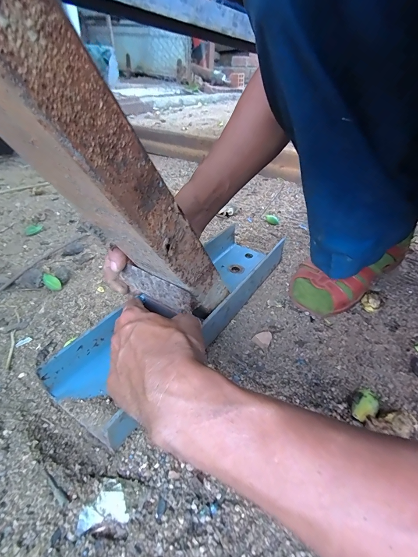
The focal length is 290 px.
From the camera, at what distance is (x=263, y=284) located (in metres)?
0.444

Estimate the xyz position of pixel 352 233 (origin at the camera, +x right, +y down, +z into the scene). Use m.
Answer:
(0.164, -0.051, 0.328)

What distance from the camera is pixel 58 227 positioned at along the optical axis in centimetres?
58.5

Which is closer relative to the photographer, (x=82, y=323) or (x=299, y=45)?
(x=299, y=45)

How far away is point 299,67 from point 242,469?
0.243 meters

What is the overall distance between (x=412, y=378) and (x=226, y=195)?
301 mm

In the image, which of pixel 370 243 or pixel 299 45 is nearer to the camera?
pixel 299 45

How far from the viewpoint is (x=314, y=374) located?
319 mm

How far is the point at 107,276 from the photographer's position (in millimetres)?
340

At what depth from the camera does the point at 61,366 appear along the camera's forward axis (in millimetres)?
289

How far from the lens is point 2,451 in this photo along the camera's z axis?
0.822ft

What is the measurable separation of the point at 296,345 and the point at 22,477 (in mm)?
294

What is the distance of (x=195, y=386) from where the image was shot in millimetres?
179

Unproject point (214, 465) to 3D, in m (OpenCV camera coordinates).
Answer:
(0.003, 0.101, 0.155)

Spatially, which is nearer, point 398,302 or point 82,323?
point 82,323

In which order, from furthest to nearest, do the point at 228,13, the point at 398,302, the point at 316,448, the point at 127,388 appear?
1. the point at 228,13
2. the point at 398,302
3. the point at 127,388
4. the point at 316,448

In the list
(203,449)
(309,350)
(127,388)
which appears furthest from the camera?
(309,350)

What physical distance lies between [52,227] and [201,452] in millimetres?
565

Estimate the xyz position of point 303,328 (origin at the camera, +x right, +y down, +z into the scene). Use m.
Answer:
(0.124, 0.065, 0.374)

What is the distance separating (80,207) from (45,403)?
0.662 feet

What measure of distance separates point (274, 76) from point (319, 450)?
24.7 centimetres

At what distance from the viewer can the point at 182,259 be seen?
25.5 cm

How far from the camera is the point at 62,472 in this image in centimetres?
23.3
